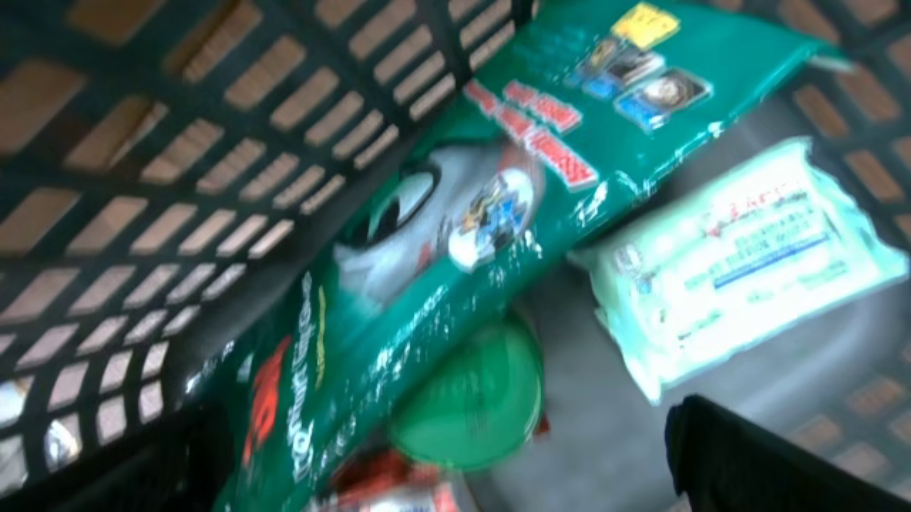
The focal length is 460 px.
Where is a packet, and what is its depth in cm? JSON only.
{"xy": [530, 165], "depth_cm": 13.9}
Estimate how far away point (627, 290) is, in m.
0.211
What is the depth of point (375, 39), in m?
0.157
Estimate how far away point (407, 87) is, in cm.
19.5
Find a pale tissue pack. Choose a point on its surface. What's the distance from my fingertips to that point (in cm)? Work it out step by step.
Where the fingertips would meet: pixel (452, 420), depth ≈ 9.5 cm
Pale tissue pack: pixel (760, 251), depth ≈ 19.9 cm
Forward = object depth − fingertip depth = 19.9 − 9.5 = 10.4 cm
Right of the fingertips ≈ 13.3 cm
Down from the fingertips ≈ -3.6 cm
Total distance = √(forward² + right² + down²) = √(10.4² + 13.3² + (-3.6)²) = 17.3 cm
